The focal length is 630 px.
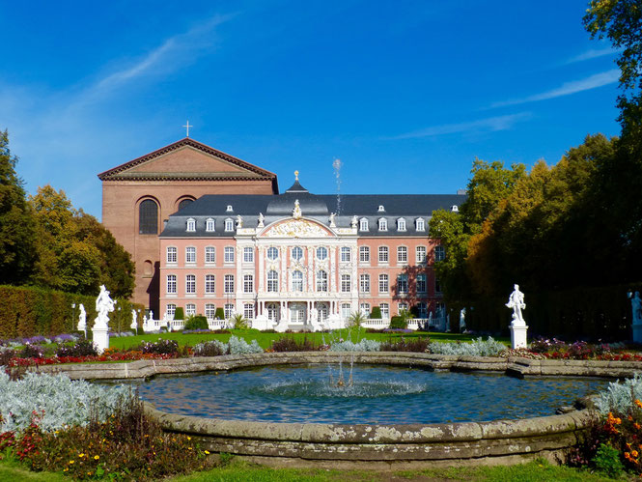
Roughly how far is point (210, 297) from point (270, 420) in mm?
48764

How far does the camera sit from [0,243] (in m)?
29.8

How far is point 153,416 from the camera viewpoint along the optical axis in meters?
6.38

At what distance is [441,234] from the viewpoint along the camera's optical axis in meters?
48.1

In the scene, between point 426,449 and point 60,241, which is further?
point 60,241

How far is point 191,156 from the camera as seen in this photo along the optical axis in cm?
6389

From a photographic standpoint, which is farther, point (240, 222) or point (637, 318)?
point (240, 222)

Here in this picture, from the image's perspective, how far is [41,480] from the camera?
5545mm

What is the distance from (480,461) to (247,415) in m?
3.26

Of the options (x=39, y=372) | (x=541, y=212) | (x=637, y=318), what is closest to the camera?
(x=39, y=372)

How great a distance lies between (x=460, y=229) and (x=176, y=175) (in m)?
30.6

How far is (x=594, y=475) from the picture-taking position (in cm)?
546

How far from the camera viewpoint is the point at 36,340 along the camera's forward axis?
25634 millimetres

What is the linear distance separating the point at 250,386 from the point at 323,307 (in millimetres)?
44061

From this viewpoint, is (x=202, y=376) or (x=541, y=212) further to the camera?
(x=541, y=212)

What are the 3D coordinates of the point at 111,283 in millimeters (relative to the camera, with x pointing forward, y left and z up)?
(52107, 17392, -3526)

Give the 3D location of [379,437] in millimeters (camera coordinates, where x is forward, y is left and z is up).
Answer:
(5644, -530, -1763)

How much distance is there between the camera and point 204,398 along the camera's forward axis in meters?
9.41

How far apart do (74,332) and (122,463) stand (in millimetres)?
29977

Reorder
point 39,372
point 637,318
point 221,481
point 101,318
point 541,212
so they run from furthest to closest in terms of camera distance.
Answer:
point 541,212
point 637,318
point 101,318
point 39,372
point 221,481

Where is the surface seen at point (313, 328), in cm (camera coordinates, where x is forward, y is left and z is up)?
(4947, 61, -693)

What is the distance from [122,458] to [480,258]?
3549 cm

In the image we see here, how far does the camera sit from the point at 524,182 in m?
35.2
